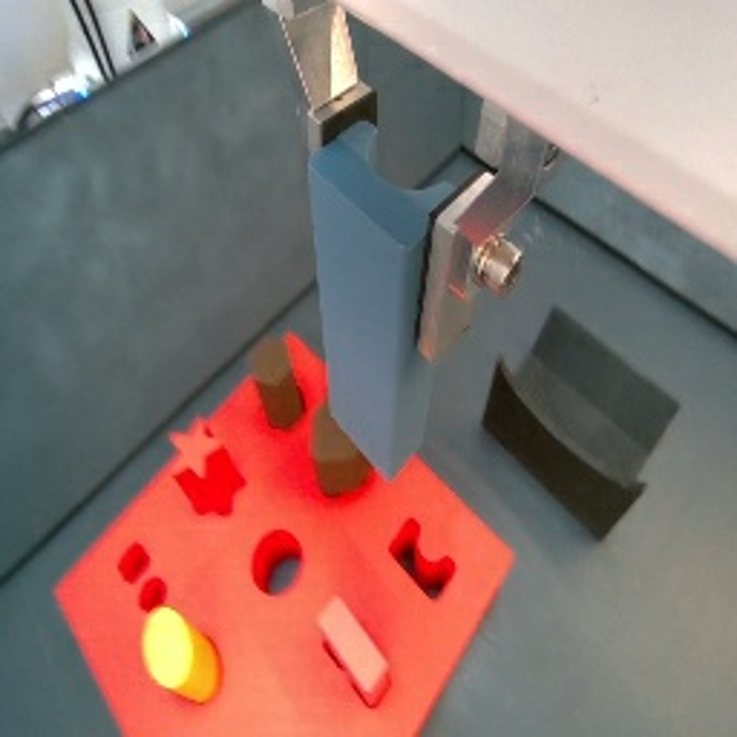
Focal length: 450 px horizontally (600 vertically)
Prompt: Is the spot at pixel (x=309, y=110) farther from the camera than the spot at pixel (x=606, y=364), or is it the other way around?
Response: It would be the spot at pixel (x=606, y=364).

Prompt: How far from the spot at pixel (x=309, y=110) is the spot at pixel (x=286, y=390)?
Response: Around 8.6 in.

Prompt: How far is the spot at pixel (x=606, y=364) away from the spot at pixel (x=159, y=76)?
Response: roughly 17.6 in

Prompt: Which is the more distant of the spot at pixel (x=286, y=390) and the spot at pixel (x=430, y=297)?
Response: The spot at pixel (x=286, y=390) lies farther out.

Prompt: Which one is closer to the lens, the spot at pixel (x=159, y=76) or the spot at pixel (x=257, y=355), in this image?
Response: Pretty sure it's the spot at pixel (x=257, y=355).

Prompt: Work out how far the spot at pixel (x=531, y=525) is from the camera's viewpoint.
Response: I'd estimate 14.5 in.

